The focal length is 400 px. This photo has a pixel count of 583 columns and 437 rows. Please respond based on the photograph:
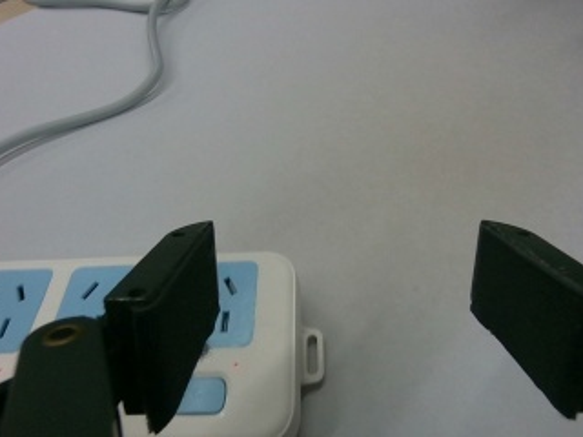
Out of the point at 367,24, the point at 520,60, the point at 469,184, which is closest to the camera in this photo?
the point at 469,184

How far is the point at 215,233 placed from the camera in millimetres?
208

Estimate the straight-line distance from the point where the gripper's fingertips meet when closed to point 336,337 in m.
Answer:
0.072

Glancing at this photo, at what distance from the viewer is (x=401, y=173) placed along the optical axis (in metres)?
0.220

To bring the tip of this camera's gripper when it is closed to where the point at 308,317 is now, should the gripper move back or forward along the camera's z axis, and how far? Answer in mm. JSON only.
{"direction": "forward", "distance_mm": 63}

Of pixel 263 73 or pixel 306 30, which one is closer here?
pixel 263 73

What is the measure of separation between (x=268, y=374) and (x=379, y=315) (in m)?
0.061

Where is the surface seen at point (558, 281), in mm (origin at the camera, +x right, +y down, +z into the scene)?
(49, 11, 69)

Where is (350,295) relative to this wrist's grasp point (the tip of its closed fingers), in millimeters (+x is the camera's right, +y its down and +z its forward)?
(11, 28, 67)

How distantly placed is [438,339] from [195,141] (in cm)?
17.9

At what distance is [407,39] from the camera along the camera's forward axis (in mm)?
298

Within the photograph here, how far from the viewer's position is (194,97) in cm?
27.5

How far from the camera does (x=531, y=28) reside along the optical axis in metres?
0.295

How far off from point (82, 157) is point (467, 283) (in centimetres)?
23.1

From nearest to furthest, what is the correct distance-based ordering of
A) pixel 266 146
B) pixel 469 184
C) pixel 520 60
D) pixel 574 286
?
pixel 574 286 < pixel 469 184 < pixel 266 146 < pixel 520 60

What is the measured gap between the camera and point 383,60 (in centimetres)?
28.4

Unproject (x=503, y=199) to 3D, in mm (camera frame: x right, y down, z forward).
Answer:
(113, -10, 204)

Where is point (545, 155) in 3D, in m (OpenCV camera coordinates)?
(0.147, -0.036, 0.218)

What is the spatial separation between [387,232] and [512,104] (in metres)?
0.132

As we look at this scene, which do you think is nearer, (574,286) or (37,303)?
(574,286)

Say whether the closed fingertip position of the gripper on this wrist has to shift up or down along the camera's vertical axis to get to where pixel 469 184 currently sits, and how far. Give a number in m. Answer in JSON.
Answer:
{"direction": "up", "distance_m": 0.026}

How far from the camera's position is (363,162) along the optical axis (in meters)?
0.227

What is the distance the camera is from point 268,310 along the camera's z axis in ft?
0.487

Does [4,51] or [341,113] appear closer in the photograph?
[341,113]

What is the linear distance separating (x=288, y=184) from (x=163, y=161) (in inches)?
3.12

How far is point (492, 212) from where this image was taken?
0.654 ft

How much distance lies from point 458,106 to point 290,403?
0.208 metres
